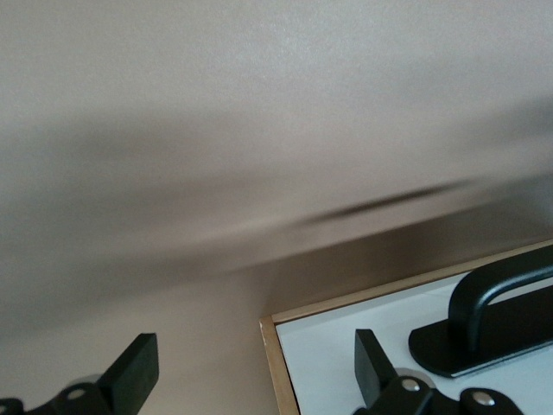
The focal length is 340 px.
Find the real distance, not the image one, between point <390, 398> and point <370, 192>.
20.9 centimeters
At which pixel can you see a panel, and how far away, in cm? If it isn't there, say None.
<328, 347>, 27.6 centimeters
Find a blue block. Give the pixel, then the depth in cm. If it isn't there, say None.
None
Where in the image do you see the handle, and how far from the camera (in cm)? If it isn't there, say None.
<490, 296>, 22.1 centimeters
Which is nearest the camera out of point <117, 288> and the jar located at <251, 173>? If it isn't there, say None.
None
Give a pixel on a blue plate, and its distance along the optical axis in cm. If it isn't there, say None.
None
